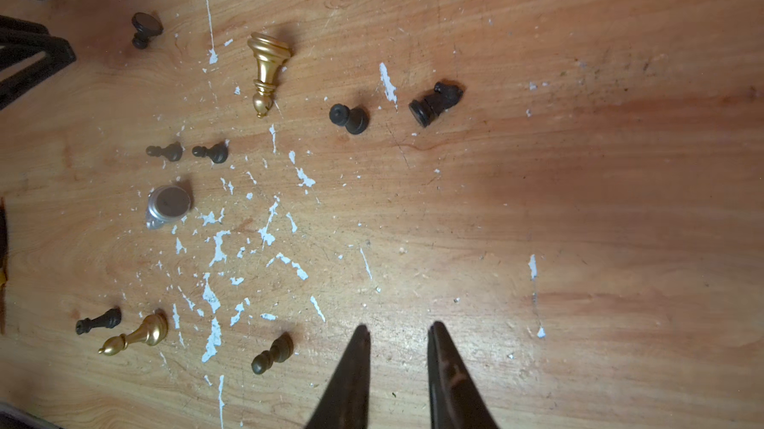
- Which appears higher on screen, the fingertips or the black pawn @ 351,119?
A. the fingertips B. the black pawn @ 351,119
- B.
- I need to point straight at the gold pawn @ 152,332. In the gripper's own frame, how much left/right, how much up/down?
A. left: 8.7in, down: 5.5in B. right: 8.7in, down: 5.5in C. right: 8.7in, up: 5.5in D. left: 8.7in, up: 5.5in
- A.
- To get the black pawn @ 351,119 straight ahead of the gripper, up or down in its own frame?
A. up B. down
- A.
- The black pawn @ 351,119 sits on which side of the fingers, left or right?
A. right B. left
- B.
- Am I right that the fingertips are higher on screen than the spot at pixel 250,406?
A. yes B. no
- A.
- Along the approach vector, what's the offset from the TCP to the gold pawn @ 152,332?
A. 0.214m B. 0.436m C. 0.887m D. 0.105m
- D.
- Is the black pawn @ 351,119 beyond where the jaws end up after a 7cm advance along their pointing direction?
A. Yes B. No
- A.
